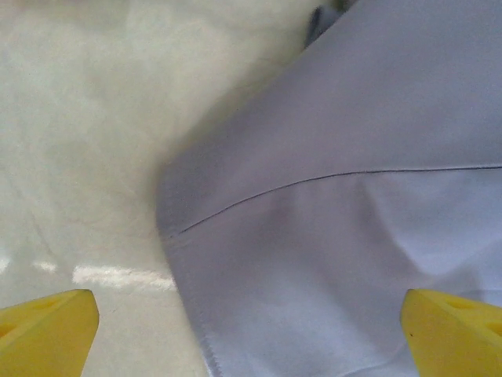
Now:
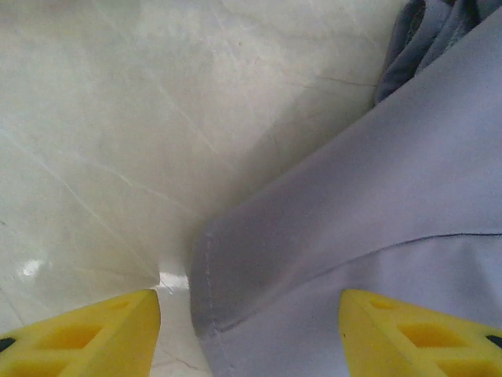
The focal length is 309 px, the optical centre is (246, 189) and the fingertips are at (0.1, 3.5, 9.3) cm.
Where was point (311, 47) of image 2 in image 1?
[248, 35]
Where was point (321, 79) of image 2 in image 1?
[256, 58]
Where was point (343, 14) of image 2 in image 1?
[269, 14]
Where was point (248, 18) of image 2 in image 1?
[205, 13]
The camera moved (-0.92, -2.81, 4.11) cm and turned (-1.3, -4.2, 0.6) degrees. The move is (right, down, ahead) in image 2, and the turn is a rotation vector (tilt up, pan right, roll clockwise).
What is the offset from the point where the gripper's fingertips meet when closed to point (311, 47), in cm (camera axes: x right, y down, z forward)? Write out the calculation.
In image 1: (248, 35)
Lens distortion: small
Corrected for the turn = (248, 35) rotated by (1.3, 4.2, -0.6) degrees = (269, 26)
Disparity in x = 269 - 311 = -42 px
Pixels from centre = 269 - 246 = 23 px
Depth = (focal length * move right - pixels from centre * move ahead) / disparity = (309 * (-0.92) - 23 * 4.11) / (-42) = (-284.28 - 94.53) / (-42) = -378.81 / (-42) = 9.0 cm
Right of the camera = (x - centre x) * depth / focal length = (311 - 246) * 9.0 / 309 = 1.9 cm
Down from the camera = (y - centre y) * depth / focal length = (47 - 189) * 9.0 / 309 = -4.1 cm
From the fingertips = (right, down, depth) - fingertips = (1.9, -4.1, 9.0) - (0.1, 3.5, 9.3) = (1.8, -7.6, -0.3) cm
If I closed now, would that point be between the fingertips? no
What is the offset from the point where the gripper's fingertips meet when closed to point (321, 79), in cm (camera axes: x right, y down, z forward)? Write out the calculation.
In image 1: (256, 58)
Lens distortion: small
Corrected for the turn = (256, 58) rotated by (1.3, 4.2, -0.6) degrees = (278, 49)
Disparity in x = 278 - 321 = -43 px
Pixels from centre = 278 - 246 = 32 px
Depth = (focal length * move right - pixels from centre * move ahead) / disparity = (309 * (-0.92) - 32 * 4.11) / (-43) = (-284.28 - 131.52) / (-43) = -415.8 / (-43) = 9.7 cm
Right of the camera = (x - centre x) * depth / focal length = (321 - 246) * 9.7 / 309 = 2.4 cm
Down from the camera = (y - centre y) * depth / focal length = (79 - 189) * 9.7 / 309 = -3.5 cm
From the fingertips = (right, down, depth) - fingertips = (2.4, -3.5, 9.7) - (0.1, 3.5, 9.3) = (2.3, -7.0, 0.4) cm
If I closed now, would that point be between the fingertips? no
